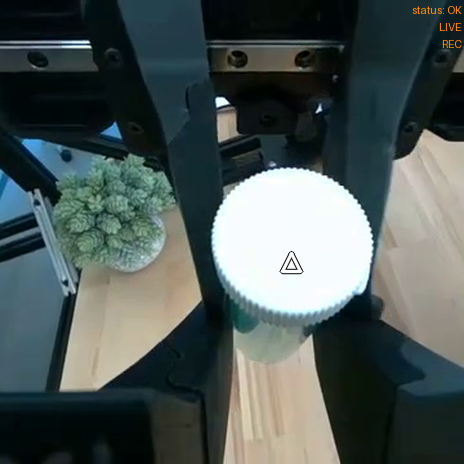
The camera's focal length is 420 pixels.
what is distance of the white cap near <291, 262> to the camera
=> 2.7 inches
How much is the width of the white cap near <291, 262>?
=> 1.0 inches
